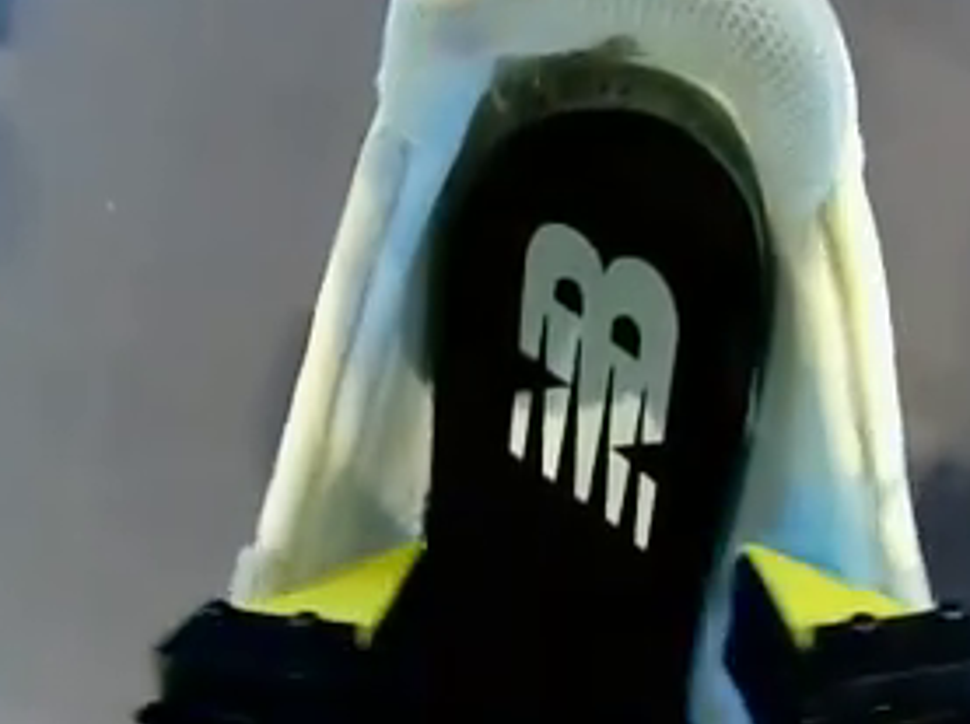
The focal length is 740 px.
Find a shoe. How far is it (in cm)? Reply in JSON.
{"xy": [600, 362], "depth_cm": 13.2}
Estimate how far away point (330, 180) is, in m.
0.179
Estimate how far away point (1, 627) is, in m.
0.173
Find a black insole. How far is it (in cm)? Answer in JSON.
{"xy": [600, 274], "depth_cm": 13.0}
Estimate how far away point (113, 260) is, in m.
0.179
